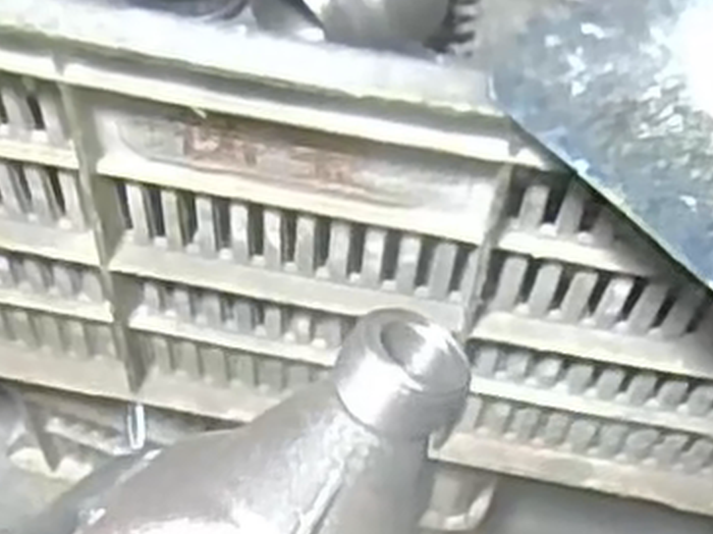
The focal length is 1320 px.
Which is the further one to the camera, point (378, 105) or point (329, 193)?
point (329, 193)

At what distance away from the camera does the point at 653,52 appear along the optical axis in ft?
1.251

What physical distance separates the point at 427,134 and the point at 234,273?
0.140 metres

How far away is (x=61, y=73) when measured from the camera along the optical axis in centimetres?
40.1

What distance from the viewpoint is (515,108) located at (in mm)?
370

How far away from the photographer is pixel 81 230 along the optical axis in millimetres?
497

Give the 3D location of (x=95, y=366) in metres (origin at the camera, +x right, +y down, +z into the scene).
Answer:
(-0.117, 0.044, 0.595)

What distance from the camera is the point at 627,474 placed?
0.585m

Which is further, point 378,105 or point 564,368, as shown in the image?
point 564,368

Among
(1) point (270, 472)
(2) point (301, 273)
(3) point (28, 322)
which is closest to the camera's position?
(1) point (270, 472)

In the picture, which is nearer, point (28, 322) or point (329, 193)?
point (329, 193)

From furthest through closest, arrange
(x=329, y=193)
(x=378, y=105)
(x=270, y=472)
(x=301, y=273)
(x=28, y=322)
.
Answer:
(x=28, y=322) → (x=301, y=273) → (x=329, y=193) → (x=378, y=105) → (x=270, y=472)

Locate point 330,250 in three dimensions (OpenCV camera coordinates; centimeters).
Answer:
(-0.9, -0.6, 48.3)

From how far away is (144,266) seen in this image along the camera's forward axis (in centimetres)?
50.8

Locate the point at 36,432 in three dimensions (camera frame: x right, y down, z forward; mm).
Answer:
(-196, 102, 815)

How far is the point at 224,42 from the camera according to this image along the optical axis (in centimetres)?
37.9

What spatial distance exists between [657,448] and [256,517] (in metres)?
0.332

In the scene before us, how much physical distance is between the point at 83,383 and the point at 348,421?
359mm

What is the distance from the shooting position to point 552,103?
37.1 cm

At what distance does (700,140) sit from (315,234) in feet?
0.517

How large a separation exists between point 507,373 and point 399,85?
198mm

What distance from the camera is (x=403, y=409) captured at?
0.263 metres

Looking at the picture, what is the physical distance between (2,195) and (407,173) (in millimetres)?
158
